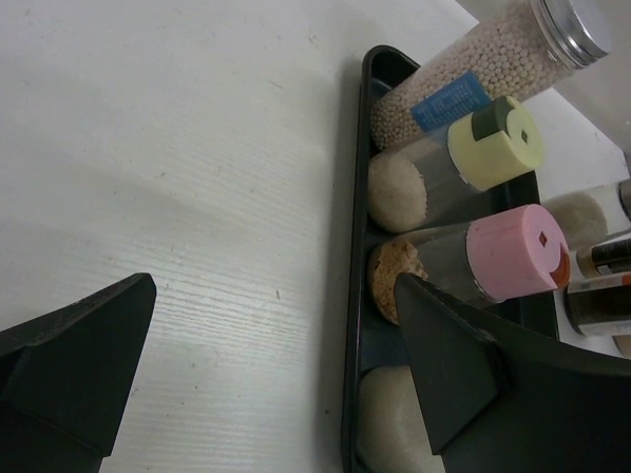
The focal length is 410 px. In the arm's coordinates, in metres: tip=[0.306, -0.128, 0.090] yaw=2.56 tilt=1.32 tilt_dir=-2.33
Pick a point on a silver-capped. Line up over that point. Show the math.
Silver-capped: at (483, 62)
Where the gripper would land: (188, 318)
Gap right in the image ≈ 0.133 m
Gap up in the image ≈ 0.153 m
Image right, in the arm's axes = (cos(yaw), sin(yaw)) = (cos(2.56), sin(2.56)) = (-0.836, 0.549)
Image up, in the arm's axes = (-sin(yaw), cos(yaw)) = (-0.549, -0.836)
Move = gap right * image right + gap up * image up = 0.133 * (-0.836, 0.549) + 0.153 * (-0.549, -0.836) = (-0.195, -0.055) m
Goal = tip + move = (0.306, -0.128) + (-0.195, -0.055) = (0.111, -0.183) m
Distance to move = sqrt((-0.195)^2 + (-0.055)^2) = 0.203 m
Lined up already (within 0.02 m)? 0.203 >= 0.02, so no
